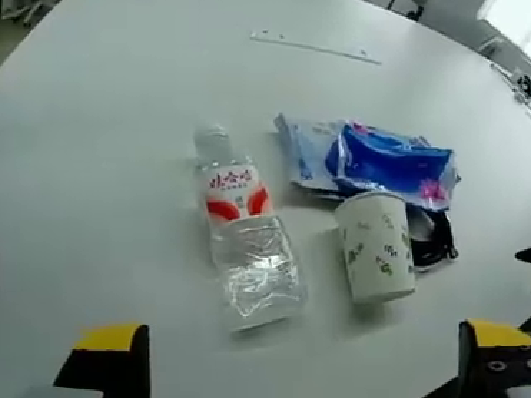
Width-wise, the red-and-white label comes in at 4.4 cm.
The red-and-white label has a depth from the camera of 20.9 cm.
